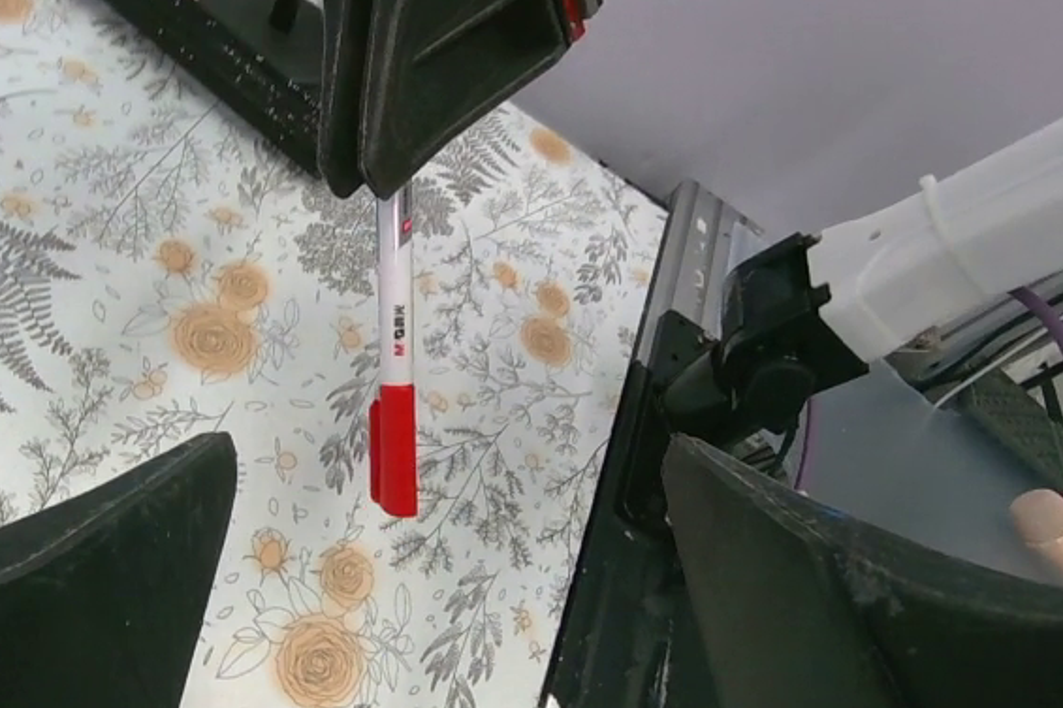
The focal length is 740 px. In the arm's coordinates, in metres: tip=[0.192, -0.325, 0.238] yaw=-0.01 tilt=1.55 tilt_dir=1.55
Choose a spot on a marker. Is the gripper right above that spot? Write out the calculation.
Marker: pixel (390, 422)
Spot straight below the gripper: (222, 696)
Gap right in the image ≈ 0.008 m
Gap up in the image ≈ 0.044 m
Image right, in the arm's axes = (cos(yaw), sin(yaw)) = (cos(-0.01), sin(-0.01)) = (1.000, -0.010)
Image up, in the arm's axes = (-sin(yaw), cos(yaw)) = (0.010, 1.000)
Move = gap right * image right + gap up * image up = 0.008 * (1.000, -0.010) + 0.044 * (0.010, 1.000) = (0.008, 0.044) m
New position = tip + move = (0.192, -0.325) + (0.008, 0.044) = (0.200, -0.281) m
Distance to move = sqrt(0.008^2 + 0.044^2) = 0.045 m
Lined up (within 0.02 m)? 0.045 >= 0.02, so no
